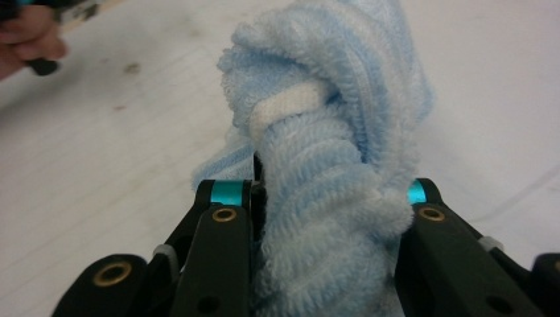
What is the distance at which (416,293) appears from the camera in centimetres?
6.2

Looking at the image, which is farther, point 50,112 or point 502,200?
point 50,112

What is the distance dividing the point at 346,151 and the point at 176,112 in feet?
0.613

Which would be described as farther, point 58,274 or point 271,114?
point 58,274

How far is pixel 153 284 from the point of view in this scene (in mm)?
61

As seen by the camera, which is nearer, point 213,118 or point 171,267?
point 171,267

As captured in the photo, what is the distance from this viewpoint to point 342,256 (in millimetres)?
69

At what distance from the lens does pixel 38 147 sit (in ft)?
0.841

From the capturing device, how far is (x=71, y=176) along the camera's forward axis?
0.223 m

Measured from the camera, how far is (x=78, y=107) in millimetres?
276

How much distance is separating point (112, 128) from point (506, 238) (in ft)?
0.906

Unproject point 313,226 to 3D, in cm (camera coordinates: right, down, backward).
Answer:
(0.9, 1.7, -7.3)

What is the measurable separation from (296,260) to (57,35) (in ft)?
0.967

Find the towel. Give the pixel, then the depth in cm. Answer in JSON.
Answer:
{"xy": [330, 85], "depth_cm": 8.7}

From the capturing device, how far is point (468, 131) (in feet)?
0.522

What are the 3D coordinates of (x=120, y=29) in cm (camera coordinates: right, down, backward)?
(-19.3, -15.6, -34.6)

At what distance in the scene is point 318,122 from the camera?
8.5 cm

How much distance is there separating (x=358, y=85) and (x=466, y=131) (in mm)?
113
